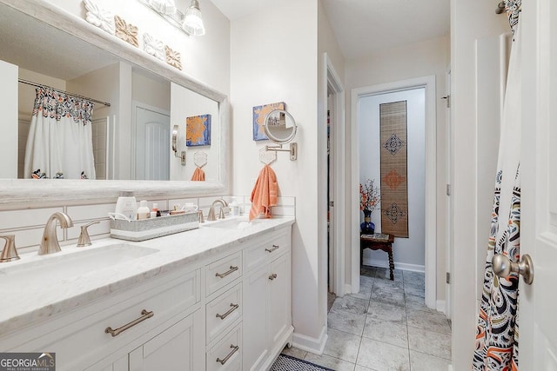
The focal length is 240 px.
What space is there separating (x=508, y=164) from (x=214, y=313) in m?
1.42

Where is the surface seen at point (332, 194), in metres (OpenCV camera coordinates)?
(0.58, 0.09, 2.60)

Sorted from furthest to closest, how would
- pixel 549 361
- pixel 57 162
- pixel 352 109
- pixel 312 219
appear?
pixel 352 109, pixel 312 219, pixel 57 162, pixel 549 361

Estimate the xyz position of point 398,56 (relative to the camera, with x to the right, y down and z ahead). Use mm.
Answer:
(1241, -1335, 2520)

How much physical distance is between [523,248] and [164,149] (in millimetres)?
1682

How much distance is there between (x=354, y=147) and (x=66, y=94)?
2361 mm

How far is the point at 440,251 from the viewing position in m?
2.31

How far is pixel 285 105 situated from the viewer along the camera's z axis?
184 centimetres

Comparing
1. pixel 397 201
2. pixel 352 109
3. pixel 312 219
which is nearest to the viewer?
pixel 312 219

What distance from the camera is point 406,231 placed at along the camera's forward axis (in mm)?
3252

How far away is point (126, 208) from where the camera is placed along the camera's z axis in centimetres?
121

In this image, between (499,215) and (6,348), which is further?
(499,215)

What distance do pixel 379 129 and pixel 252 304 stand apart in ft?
9.70

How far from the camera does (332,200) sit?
2588 millimetres

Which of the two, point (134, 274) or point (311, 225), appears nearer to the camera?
point (134, 274)

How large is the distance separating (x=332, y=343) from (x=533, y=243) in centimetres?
163

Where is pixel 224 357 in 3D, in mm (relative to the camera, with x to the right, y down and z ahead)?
(-241, 777, 1096)

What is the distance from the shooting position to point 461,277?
1321 mm

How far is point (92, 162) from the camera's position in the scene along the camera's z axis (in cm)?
117

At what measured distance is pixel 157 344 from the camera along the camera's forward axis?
79cm

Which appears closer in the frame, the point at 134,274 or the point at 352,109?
the point at 134,274

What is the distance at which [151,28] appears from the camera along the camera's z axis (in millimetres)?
1437

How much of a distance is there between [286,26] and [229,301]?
6.30 ft
